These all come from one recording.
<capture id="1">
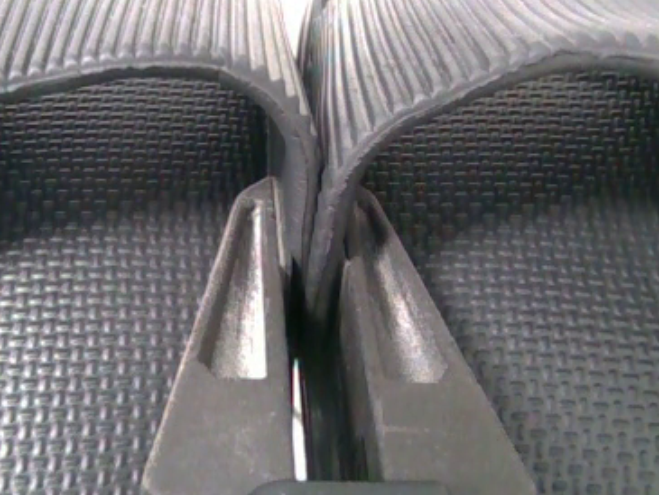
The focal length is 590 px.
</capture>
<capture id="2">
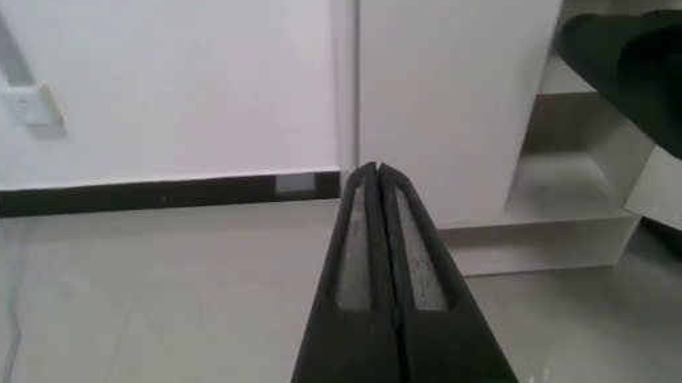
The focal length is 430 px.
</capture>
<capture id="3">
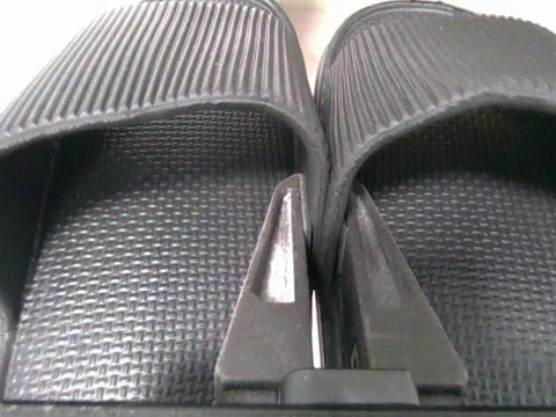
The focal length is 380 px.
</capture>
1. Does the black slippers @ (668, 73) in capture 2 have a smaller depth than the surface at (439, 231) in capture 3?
No.
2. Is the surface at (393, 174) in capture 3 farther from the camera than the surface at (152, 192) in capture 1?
Yes.
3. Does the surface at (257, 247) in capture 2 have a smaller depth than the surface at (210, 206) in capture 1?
No.
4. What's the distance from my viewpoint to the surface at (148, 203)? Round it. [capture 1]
13 cm.
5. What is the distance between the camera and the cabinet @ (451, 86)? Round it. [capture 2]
47 cm.
